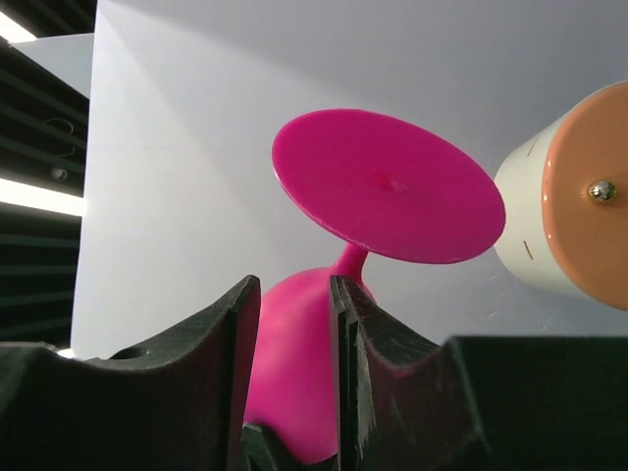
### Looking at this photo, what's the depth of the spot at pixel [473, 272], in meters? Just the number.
0.631

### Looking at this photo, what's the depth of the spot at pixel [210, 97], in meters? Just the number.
0.689

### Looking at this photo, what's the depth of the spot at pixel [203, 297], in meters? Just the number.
0.671

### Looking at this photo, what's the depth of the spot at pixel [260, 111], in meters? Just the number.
0.678

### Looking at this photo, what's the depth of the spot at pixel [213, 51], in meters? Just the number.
0.693

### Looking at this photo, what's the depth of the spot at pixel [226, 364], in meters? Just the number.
0.087

